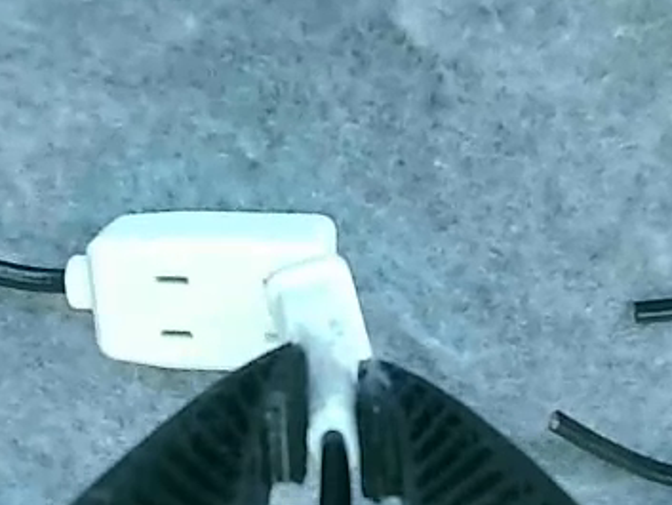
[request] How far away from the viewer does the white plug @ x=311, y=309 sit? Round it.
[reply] 15 cm.
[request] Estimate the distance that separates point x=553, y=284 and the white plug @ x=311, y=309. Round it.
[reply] 7 cm.
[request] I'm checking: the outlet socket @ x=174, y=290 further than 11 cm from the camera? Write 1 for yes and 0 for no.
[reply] 1
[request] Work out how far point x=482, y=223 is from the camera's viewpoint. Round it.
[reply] 19 cm.
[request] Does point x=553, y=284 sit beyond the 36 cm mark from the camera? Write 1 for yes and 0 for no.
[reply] 0
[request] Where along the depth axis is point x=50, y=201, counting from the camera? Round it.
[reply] 20 cm.
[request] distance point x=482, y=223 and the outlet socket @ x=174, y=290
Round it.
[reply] 7 cm.
